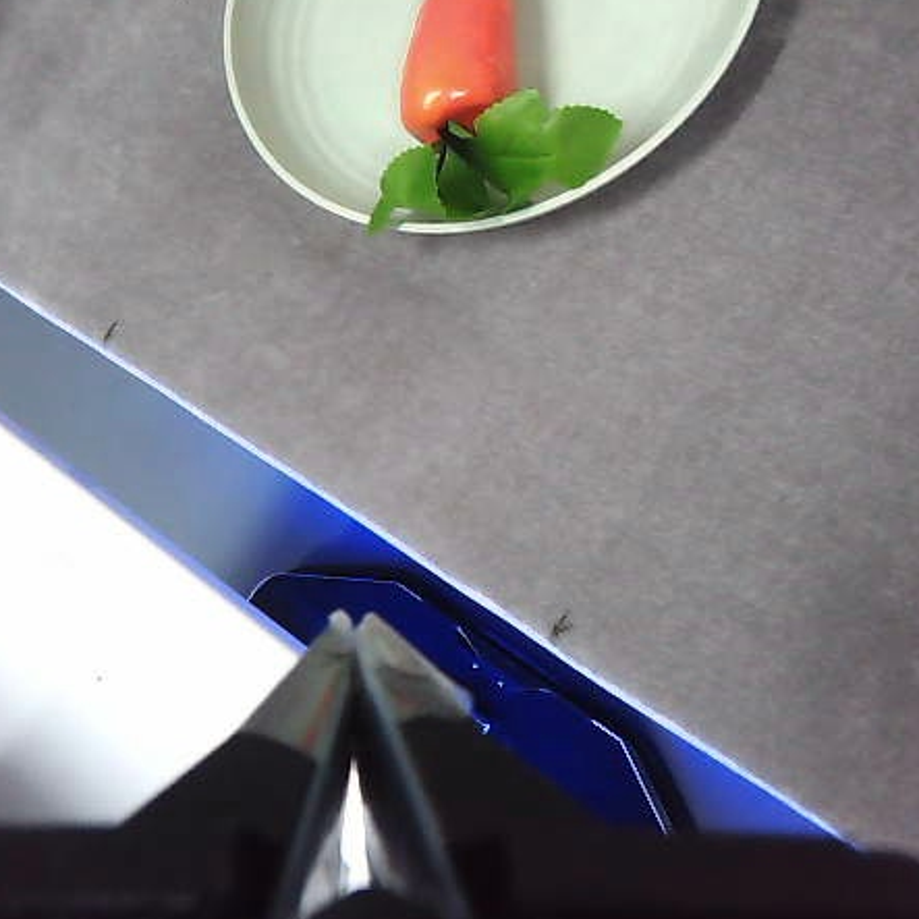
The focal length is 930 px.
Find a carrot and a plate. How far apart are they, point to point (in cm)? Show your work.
Carrot: at (461, 48), depth ≈ 32.8 cm
Plate: at (637, 44), depth ≈ 34.2 cm
Offset in the image plane ≈ 6.6 cm
Depth offset = 34.2 − 32.8 = 1.4 cm
Straight-line distance = √(offset in the image plane² + depth offset²) = √(6.6² + 1.4²) = 6.7 cm
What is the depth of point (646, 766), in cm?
93.0
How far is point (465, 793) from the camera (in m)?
0.085
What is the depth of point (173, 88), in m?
0.415
